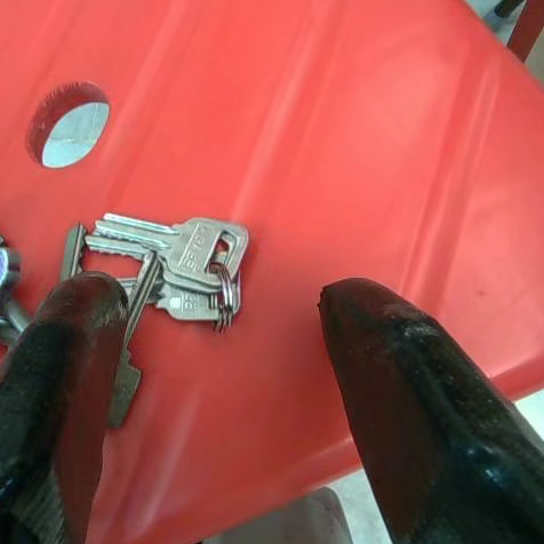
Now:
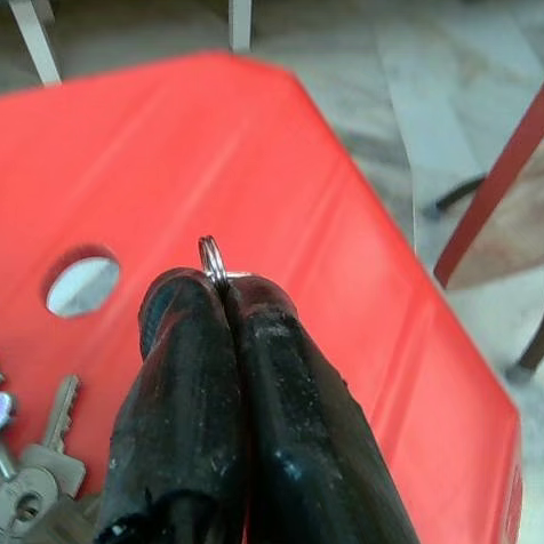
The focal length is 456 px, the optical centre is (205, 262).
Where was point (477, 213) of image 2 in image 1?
out of view
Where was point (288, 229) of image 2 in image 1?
out of view
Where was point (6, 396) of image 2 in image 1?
[3, 251]
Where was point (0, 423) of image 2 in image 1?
[4, 280]
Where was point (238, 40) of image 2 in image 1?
out of view
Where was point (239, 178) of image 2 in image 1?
out of view
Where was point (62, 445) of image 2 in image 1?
hidden
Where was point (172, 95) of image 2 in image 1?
out of view
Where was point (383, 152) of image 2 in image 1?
out of view
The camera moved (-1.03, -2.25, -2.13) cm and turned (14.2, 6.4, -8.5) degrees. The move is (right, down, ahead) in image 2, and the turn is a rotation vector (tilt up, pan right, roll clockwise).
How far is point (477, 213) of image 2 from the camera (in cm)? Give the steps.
In image 1: out of view, so can't triangulate
Depth ≈ 31.5 cm
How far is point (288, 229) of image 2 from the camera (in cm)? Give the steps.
In image 1: out of view, so can't triangulate
Depth ≈ 18.3 cm
